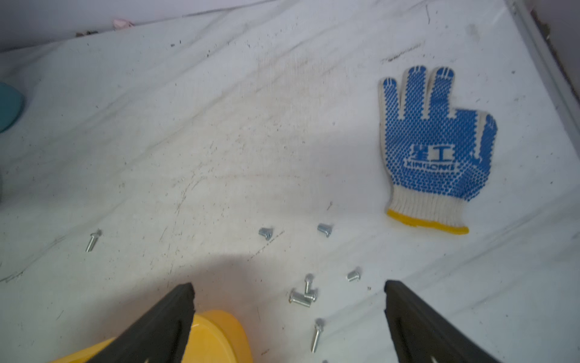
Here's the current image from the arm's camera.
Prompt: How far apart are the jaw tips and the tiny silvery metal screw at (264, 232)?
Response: About 0.157 metres

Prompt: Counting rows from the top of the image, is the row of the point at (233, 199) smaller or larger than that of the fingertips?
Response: Smaller

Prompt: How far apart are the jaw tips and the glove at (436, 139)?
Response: About 0.247 metres

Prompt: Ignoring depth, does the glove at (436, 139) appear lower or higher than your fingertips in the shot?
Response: Higher

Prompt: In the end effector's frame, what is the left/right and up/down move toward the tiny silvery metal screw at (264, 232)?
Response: Left 0.028 metres, down 0.078 metres

